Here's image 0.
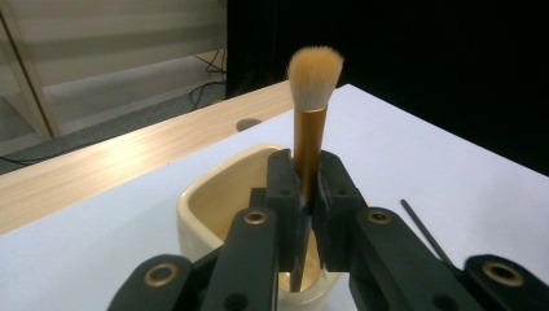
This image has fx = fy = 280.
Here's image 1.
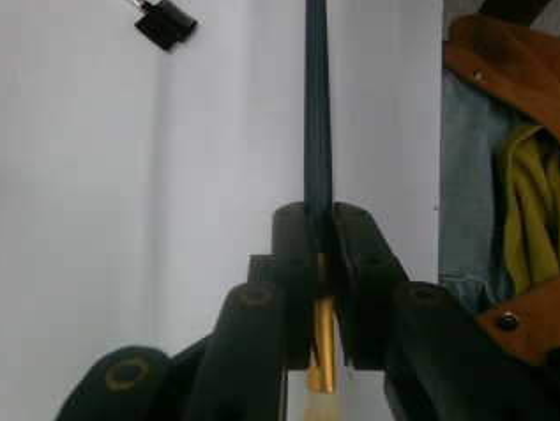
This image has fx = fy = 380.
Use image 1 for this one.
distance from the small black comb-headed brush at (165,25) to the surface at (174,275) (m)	0.135
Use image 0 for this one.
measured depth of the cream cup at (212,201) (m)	0.160
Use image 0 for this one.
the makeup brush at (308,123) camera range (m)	0.082
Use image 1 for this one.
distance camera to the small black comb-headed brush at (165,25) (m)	0.209
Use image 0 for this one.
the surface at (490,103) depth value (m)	0.903
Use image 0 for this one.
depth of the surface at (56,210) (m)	0.262
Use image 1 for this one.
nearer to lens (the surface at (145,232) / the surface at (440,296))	surface at (440,296)
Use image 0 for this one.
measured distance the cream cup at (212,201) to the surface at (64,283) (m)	0.136
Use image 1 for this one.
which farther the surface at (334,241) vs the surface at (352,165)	surface at (352,165)
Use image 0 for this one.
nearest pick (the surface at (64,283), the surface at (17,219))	surface at (64,283)
